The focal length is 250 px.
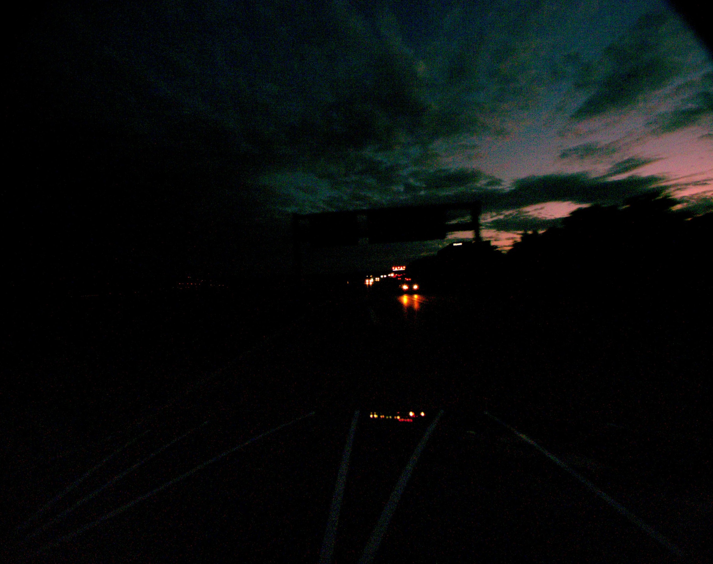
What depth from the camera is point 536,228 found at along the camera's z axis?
56.1 m

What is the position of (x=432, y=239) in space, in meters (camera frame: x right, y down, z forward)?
(8.75, -5.31, 29.52)

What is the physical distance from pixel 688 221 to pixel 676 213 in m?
1.55

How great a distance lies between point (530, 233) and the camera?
201 feet

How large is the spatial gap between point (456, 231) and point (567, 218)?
100 ft

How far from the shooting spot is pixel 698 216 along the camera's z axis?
110 ft

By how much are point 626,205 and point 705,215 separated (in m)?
7.25

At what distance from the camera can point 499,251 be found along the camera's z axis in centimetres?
7506

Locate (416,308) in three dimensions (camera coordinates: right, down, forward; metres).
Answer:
(3.45, 1.38, 14.80)

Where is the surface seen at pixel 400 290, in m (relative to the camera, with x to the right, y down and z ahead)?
(5.71, 0.71, 33.32)

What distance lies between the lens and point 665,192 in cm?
3337

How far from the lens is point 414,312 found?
13.1 m

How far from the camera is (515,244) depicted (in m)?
61.8

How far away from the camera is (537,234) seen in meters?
56.0

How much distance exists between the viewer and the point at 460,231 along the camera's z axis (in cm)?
2888
